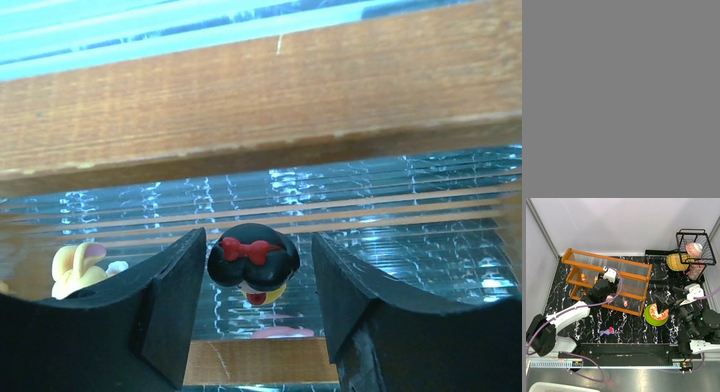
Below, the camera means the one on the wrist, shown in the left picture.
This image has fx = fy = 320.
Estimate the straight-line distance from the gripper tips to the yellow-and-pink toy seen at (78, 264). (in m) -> 0.082 metres
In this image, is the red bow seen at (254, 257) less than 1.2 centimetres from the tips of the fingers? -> nope
